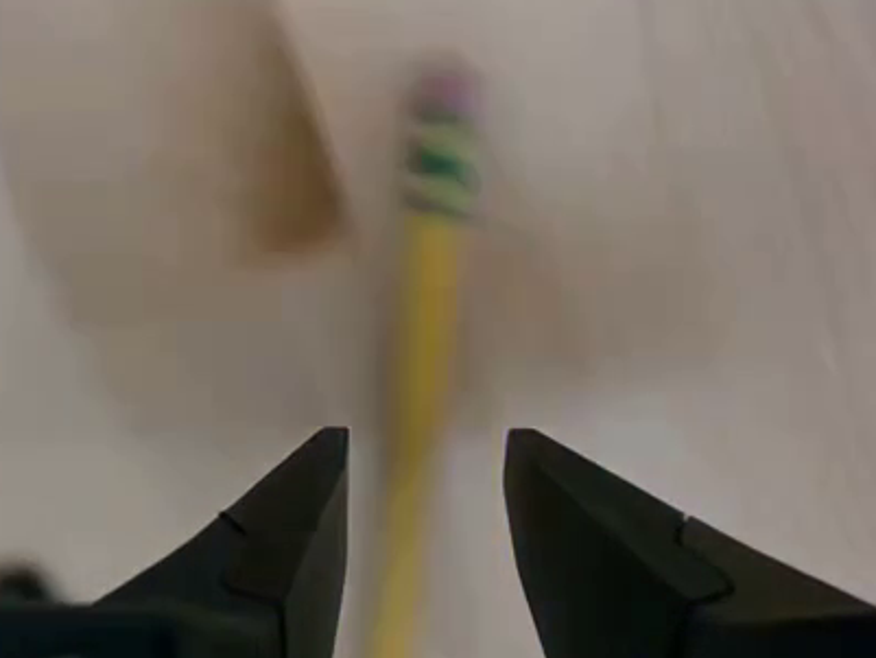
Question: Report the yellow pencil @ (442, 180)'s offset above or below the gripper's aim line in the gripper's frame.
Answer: Up 0.040 metres

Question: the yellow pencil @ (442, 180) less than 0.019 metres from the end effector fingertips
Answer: Nope

